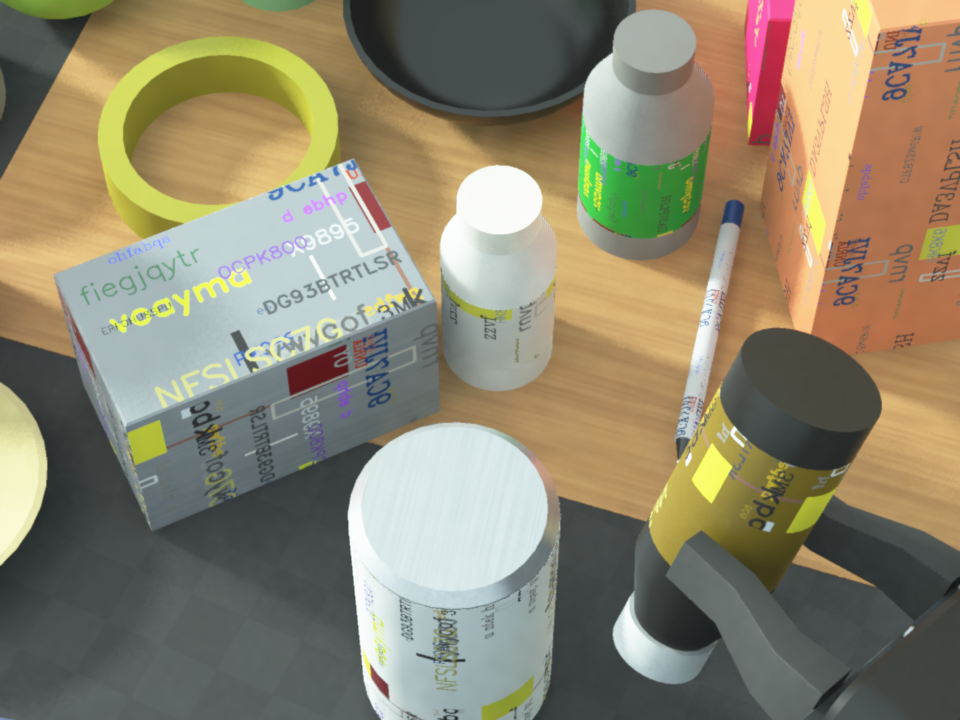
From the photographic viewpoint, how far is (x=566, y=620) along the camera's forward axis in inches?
32.41

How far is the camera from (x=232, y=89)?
0.951 metres

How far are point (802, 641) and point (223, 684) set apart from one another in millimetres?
255

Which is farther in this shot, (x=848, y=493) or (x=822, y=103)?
(x=848, y=493)

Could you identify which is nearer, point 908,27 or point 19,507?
point 908,27

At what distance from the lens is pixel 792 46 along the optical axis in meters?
0.829

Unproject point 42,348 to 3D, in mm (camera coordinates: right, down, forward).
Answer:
(-169, -4, 885)

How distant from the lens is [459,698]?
751 mm

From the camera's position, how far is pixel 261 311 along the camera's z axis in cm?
80.2

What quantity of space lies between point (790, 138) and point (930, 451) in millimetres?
129

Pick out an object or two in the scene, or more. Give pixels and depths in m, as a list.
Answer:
- can (455, 575): 0.696 m

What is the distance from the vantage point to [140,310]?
802mm

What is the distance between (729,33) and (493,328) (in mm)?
210

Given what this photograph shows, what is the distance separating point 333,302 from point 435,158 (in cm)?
14.8

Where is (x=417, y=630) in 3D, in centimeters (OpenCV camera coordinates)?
(-1.9, 8.4, 71.2)

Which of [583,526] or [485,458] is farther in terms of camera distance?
[583,526]

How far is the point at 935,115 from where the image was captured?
2.495 ft

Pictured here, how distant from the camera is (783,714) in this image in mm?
629
